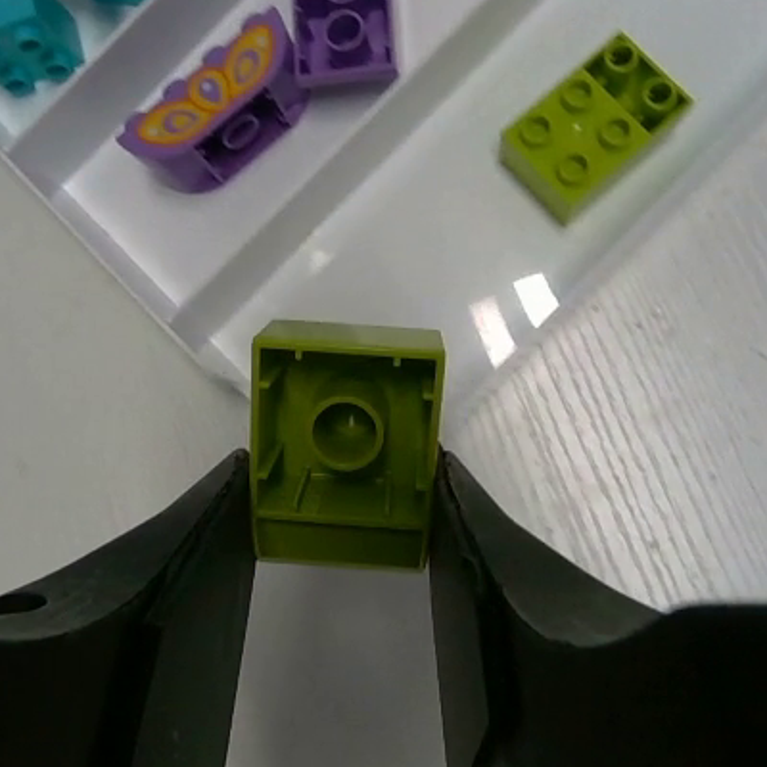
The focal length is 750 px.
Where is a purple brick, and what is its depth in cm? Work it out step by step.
Position in the image: (215, 119)
Opposite edges: (158, 167), (294, 52)
Apparent size = √((294 - 158)² + (167 - 52)²) = 178 px
Real size ≈ 5.5 cm
Depth = focal length × real size / apparent size = 750 × 5.5 / 178 = 23.2 cm
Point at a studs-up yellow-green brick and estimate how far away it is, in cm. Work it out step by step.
Position in the image: (599, 119)
Opposite edges: (526, 187), (656, 65)
Apparent size = √((656 - 526)² + (187 - 65)²) = 178 px
Real size ≈ 5.1 cm
Depth = focal length × real size / apparent size = 750 × 5.1 / 178 = 21.5 cm
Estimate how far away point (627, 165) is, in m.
0.22
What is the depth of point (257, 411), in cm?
12.5
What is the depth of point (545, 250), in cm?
23.7
